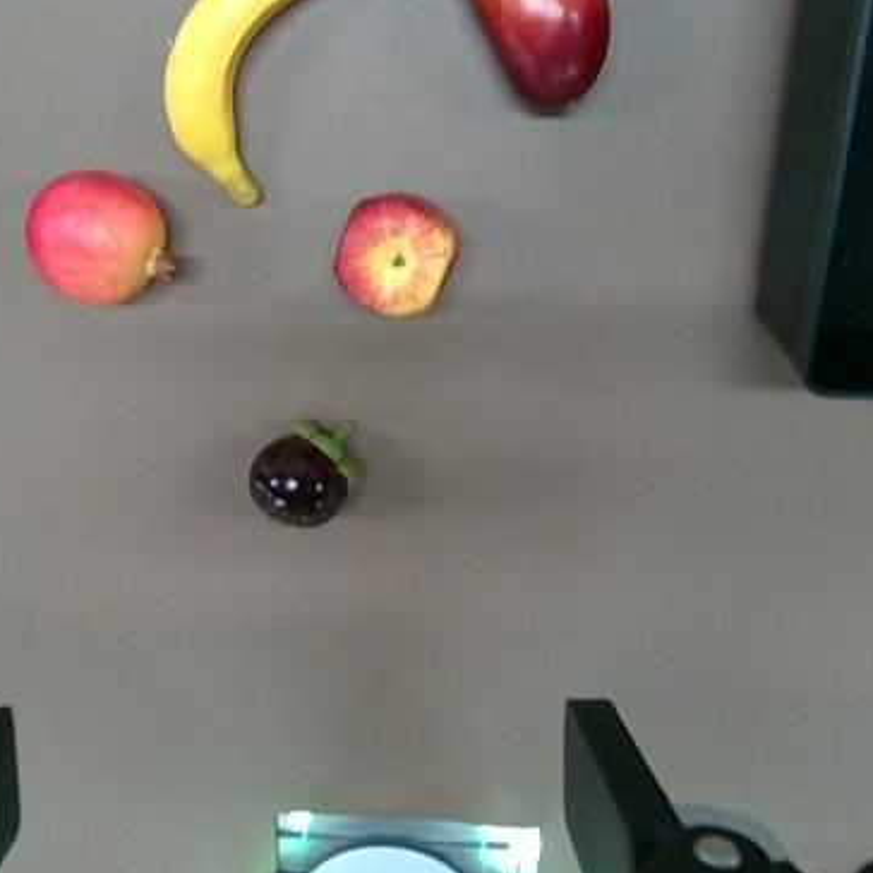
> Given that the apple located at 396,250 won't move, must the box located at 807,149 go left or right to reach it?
left
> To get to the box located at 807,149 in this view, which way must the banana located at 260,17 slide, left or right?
right
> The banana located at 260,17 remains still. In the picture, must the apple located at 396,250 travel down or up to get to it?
up
